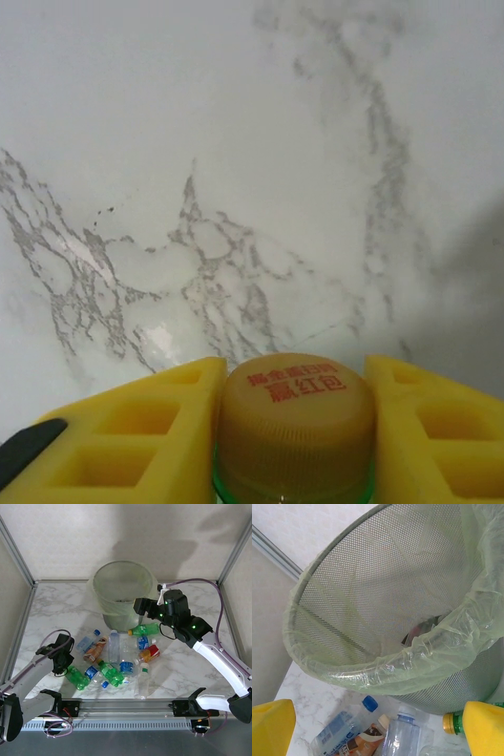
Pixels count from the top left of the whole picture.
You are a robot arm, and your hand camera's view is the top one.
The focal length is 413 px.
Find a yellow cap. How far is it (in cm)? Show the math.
Pixel: (295, 421)
Edges: (217, 428), (375, 428)
Span in pixels = 375 − 217 = 158 px
Real span ≈ 3.0 cm
Distance from the camera = focal length × real span / span in pixels = 413 × 3.0 / 158 = 7.8 cm
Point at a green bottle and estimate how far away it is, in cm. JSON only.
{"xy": [220, 486], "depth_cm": 7.8}
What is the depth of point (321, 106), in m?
0.111
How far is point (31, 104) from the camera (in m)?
0.106
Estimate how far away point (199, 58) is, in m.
0.107
